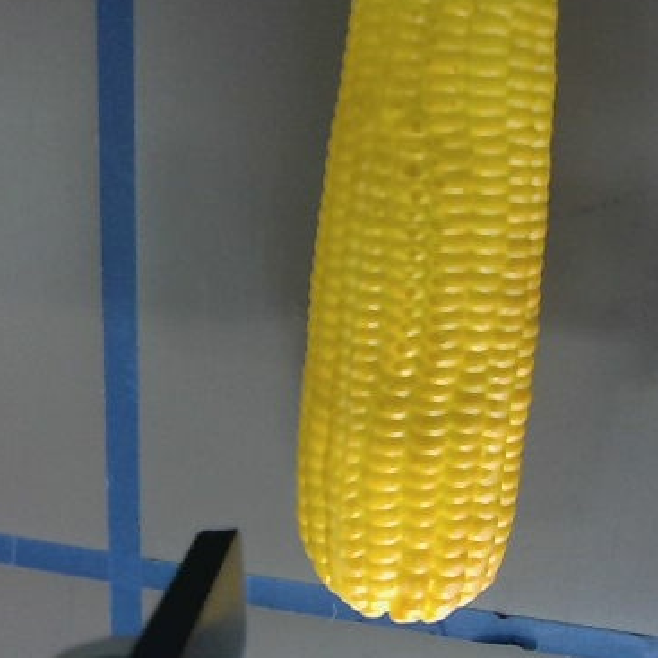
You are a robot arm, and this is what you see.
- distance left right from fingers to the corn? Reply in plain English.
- 0.011 metres to the left to line up with the corn.
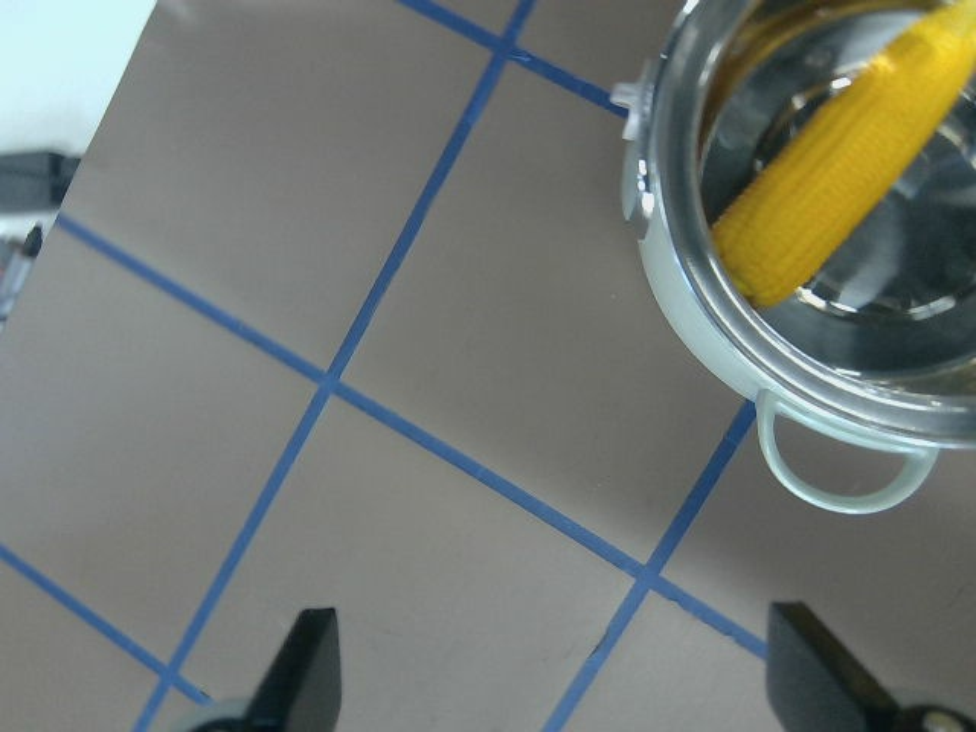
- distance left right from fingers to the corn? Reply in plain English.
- 0.143 metres to the right to line up with the corn.
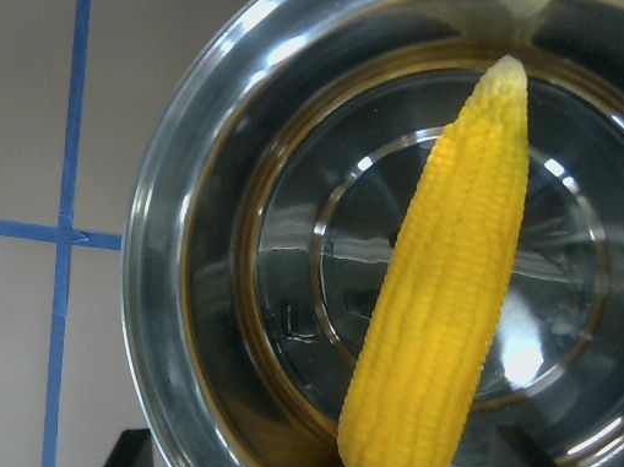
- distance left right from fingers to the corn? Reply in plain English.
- 0.048 metres to the right to line up with the corn.
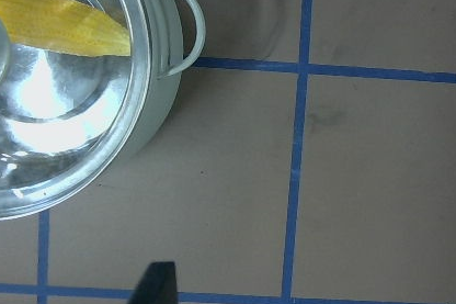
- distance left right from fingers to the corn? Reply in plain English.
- 0.206 metres to the left to line up with the corn.
